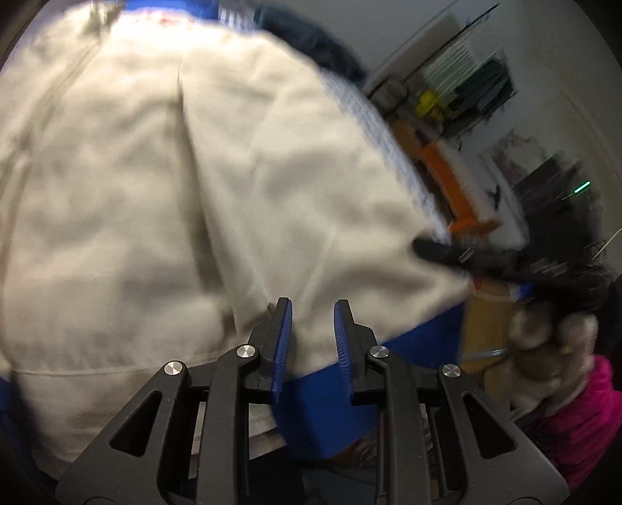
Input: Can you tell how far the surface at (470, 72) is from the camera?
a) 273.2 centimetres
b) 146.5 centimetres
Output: b
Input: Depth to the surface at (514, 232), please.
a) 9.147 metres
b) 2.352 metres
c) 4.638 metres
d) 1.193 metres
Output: b
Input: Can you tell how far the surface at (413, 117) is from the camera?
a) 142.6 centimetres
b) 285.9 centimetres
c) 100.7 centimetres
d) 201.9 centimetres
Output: d
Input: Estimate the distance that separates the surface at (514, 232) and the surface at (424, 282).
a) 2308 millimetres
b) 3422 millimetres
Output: b
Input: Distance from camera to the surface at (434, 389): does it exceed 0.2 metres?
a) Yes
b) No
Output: b
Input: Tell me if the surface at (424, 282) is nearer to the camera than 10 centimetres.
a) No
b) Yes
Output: a
